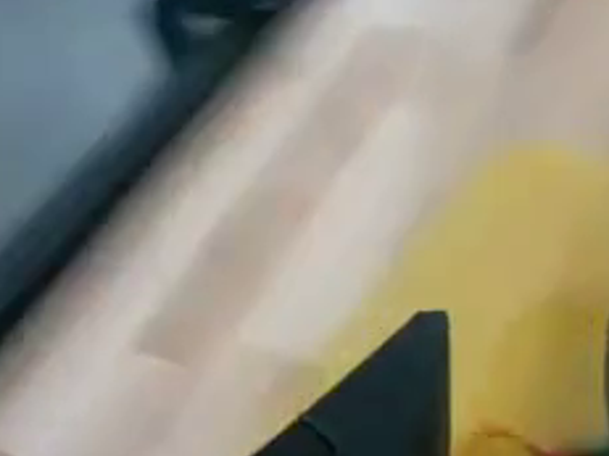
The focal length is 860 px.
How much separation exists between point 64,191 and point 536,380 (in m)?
0.242

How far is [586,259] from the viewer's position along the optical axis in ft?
0.982

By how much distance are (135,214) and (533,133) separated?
191 millimetres

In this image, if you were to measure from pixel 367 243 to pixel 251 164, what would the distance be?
87mm

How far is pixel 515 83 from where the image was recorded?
1.339 feet

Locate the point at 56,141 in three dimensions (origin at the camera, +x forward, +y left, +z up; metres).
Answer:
(2.064, 0.551, 0.201)

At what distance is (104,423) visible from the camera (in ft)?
1.117

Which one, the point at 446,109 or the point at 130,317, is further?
the point at 446,109

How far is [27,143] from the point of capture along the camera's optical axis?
2.089m

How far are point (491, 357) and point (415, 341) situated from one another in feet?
0.718

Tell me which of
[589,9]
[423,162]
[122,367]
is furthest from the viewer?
[589,9]

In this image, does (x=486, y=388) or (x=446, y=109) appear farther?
(x=446, y=109)

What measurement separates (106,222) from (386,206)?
0.135 meters

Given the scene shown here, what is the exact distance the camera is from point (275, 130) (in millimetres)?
436

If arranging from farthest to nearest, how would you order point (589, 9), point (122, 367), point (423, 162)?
1. point (589, 9)
2. point (423, 162)
3. point (122, 367)

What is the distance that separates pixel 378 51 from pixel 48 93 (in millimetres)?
1882

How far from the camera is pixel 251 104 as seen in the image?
458 mm

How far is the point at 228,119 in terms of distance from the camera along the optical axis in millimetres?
455

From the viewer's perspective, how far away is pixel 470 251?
0.290 m

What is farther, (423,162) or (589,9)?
(589,9)

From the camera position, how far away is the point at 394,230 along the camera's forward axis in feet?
1.197

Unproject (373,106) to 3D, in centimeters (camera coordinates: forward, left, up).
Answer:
(42.7, -3.5, 6.1)

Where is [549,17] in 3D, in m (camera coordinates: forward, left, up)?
(0.436, -0.130, 0.112)
